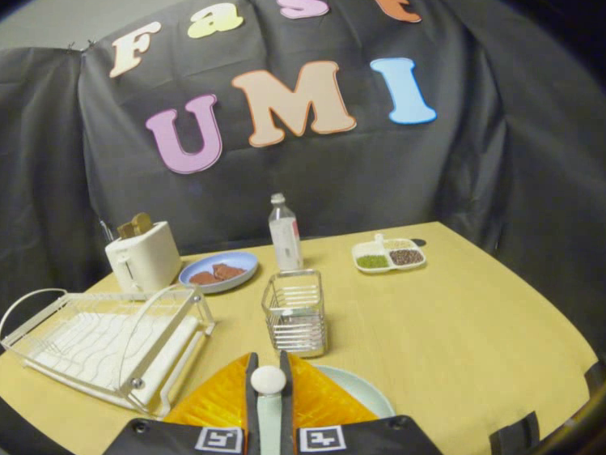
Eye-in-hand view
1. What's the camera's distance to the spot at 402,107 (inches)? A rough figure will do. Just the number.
28
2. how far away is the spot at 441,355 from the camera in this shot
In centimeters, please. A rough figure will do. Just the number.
28
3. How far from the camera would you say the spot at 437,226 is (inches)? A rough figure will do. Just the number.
28
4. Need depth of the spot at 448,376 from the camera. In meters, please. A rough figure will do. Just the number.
0.24
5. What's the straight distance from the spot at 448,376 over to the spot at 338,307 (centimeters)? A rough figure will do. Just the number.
24
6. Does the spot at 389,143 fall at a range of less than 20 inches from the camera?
No
